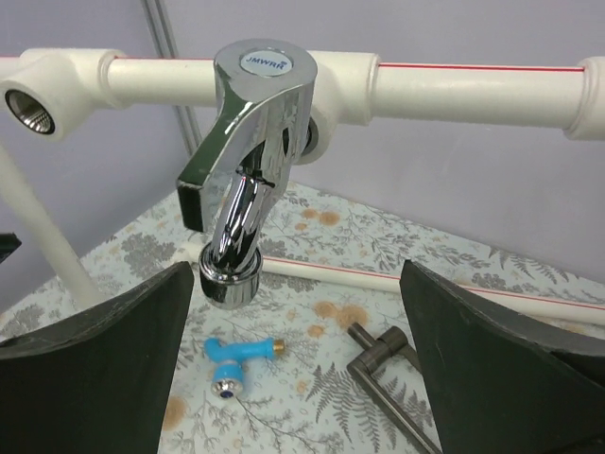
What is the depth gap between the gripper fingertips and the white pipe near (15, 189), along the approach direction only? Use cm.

About 14.9cm along the axis.

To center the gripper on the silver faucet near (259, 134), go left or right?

Easy: left.

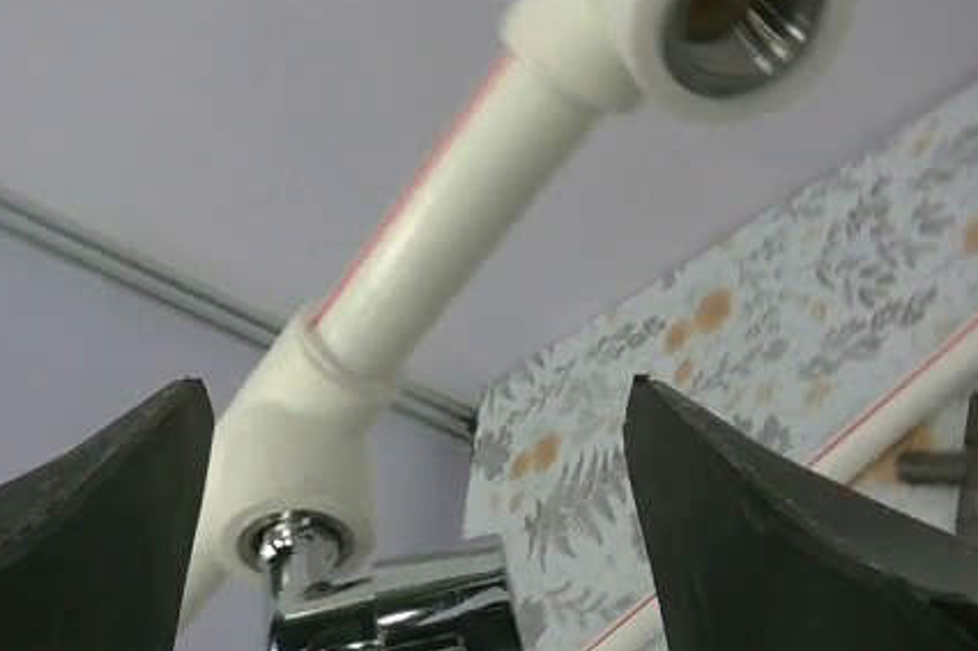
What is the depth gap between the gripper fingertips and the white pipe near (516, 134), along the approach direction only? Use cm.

About 6.4cm along the axis.

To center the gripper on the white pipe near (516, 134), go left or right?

Easy: right.

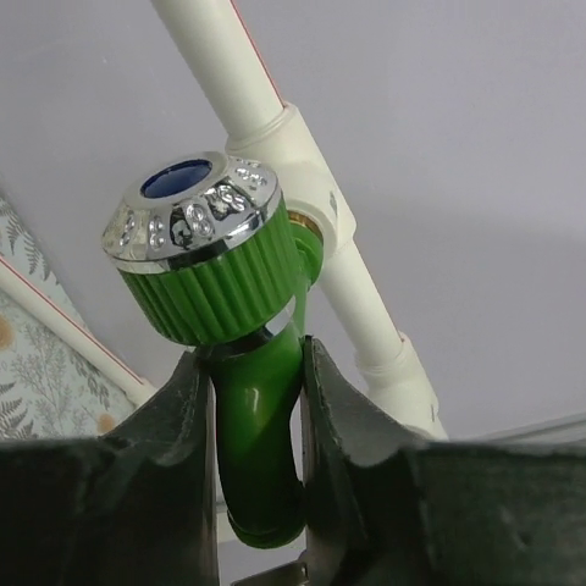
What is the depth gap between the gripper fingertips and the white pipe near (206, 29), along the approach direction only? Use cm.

About 8.3cm along the axis.

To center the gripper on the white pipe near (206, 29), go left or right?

Easy: left.

